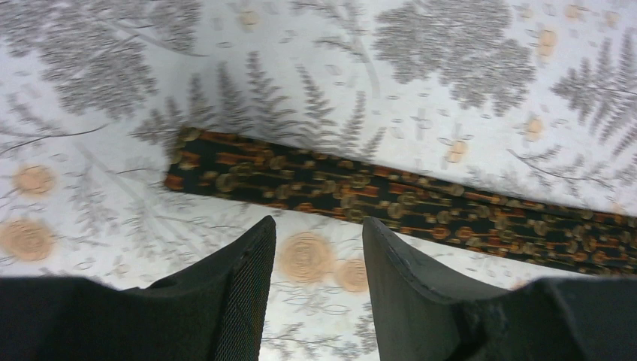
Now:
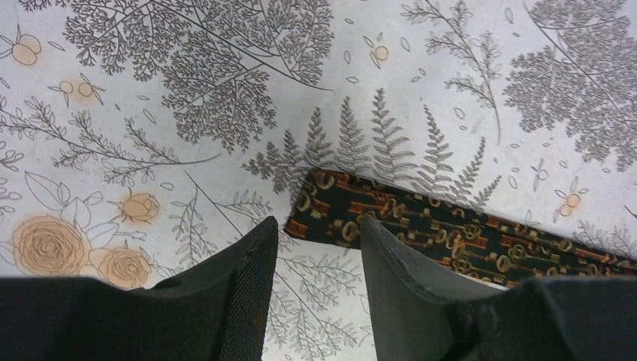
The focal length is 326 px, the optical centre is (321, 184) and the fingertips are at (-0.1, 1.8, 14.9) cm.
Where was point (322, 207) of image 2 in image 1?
[192, 159]
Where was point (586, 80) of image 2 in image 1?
[451, 32]
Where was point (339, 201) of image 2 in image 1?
[208, 152]
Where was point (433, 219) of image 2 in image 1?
[318, 170]
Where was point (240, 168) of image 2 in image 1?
[128, 136]
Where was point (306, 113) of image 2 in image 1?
[186, 80]
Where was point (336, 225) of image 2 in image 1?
[208, 176]
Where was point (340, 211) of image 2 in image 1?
[213, 163]
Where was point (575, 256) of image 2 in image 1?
[465, 199]
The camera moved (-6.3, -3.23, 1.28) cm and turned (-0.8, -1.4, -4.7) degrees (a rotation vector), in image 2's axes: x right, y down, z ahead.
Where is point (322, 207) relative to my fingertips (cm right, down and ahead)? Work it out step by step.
Same point in image 1: (192, 159)
Lens distortion: small
Without the rotation = (192, 159) rotated by (0.8, 1.4, 4.7) degrees = (204, 145)
Parallax in x = 204 − 322 = -118 px
Pixels from centre = 204 − 321 = -117 px
Depth = (focal length × move right − pixels from centre × move ahead) ÷ parallax = (326 × (-6.3) − (-117) × 1.28) ÷ (-118) = (-2053.8 − (-149.76)) ÷ (-118) = -1904.04 ÷ (-118) = 16.1 cm
Right of the camera = (x − centre x) × depth ÷ focal length = (322 − 321) × 16.1 ÷ 326 = 0.0 cm
Down from the camera = (y − centre y) × depth ÷ focal length = (207 − 184) × 16.1 ÷ 326 = 1.1 cm
Offset = (right, down, depth) − fingertips = (0.0, 1.1, 16.1) − (-0.1, 1.8, 14.9) = (0.1, -0.7, 1.2) cm
Would the fingertips close on that exact spot? maybe
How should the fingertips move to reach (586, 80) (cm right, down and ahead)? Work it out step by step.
Same point in image 1: (451, 32)
Lens distortion: small
Without the rotation = (451, 32) rotated by (0.8, 1.4, 4.7) degrees = (474, 36)
Parallax in x = 474 − 586 = -112 px
Pixels from centre = 474 − 321 = 153 px
Depth = (focal length × move right − pixels from centre × move ahead) ÷ parallax = (326 × (-6.3) − 153 × 1.28) ÷ (-112) = (-2053.8 − 195.84) ÷ (-112) = -2249.64 ÷ (-112) = 20.1 cm
Right of the camera ≈ 16.6 cm
Down from the camera ≈ -6.5 cm
Offset = (right, down, depth) − fingertips = (16.6, -6.5, 20.1) − (-0.1, 1.8, 14.9) = (16.7, -8.3, 5.2) cm
Would the fingertips close on that exact spot? no
